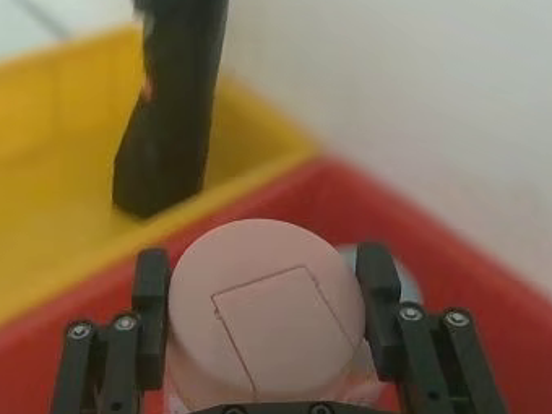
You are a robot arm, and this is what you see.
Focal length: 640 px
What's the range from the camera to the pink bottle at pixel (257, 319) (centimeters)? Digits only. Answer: 16.1
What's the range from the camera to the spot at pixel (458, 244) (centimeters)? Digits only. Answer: 31.2
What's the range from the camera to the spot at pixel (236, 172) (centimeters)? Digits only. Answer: 39.3
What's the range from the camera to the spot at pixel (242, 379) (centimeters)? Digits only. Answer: 15.3
